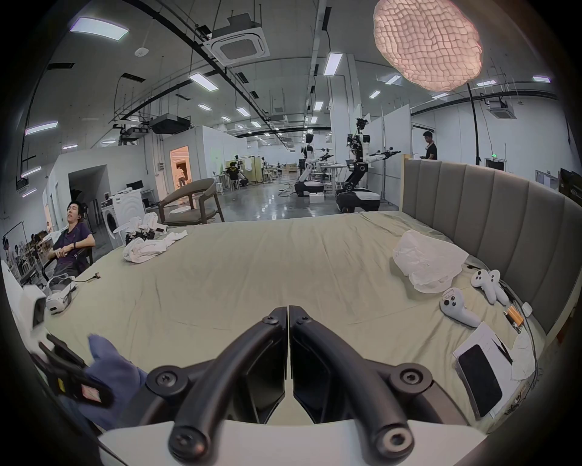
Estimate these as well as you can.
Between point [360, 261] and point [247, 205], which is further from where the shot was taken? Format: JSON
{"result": "point [247, 205]"}
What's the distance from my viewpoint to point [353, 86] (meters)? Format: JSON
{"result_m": 4.28}
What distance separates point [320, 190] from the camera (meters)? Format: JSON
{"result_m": 3.90}
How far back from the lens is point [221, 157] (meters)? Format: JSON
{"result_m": 6.77}
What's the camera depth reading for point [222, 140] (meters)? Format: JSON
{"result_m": 6.64}
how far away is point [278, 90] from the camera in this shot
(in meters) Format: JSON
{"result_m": 5.72}
